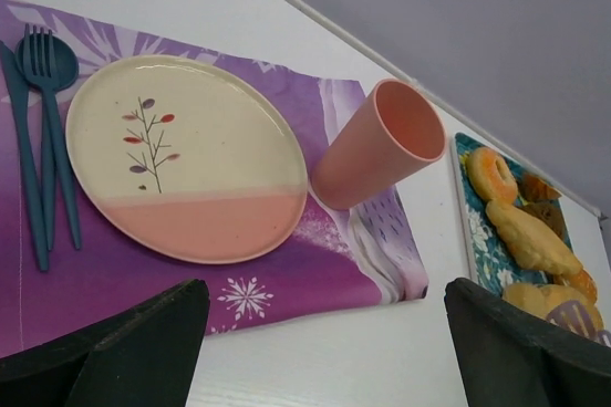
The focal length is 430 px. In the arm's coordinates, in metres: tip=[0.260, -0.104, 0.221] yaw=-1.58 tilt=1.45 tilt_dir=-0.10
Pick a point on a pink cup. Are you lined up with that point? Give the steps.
Pink cup: pixel (381, 156)
Spot straight below the gripper: (164, 391)
Gap right in the picture ≈ 0.116 m
Gap up in the picture ≈ 0.189 m
Picture right, in the arm's axes = (cos(yaw), sin(yaw)) = (cos(-1.58), sin(-1.58)) = (-0.009, -1.000)
Picture up, in the arm's axes = (-sin(yaw), cos(yaw)) = (1.000, -0.009)
Move = gap right × picture right + gap up × picture up = 0.116 × (-0.009, -1.000) + 0.189 × (1.000, -0.009) = (0.188, -0.118) m
Goal = tip + move = (0.260, -0.104) + (0.188, -0.118) = (0.448, -0.222) m
Length of the move = √(0.188² + (-0.118)²) = 0.222 m
Lined up (within 0.02 m)? 0.222 ≥ 0.02, so no
